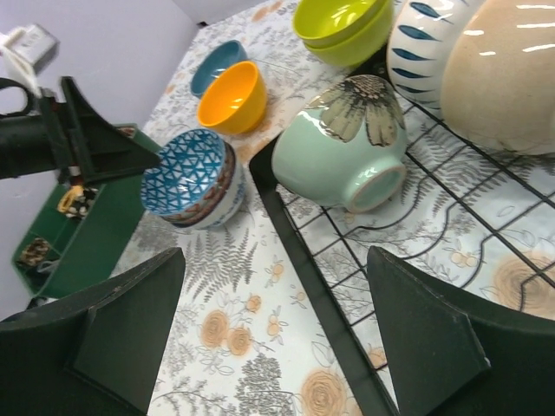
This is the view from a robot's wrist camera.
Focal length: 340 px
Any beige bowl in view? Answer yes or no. Yes
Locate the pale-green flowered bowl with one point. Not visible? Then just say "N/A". (338, 159)
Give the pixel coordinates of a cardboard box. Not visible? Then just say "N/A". N/A
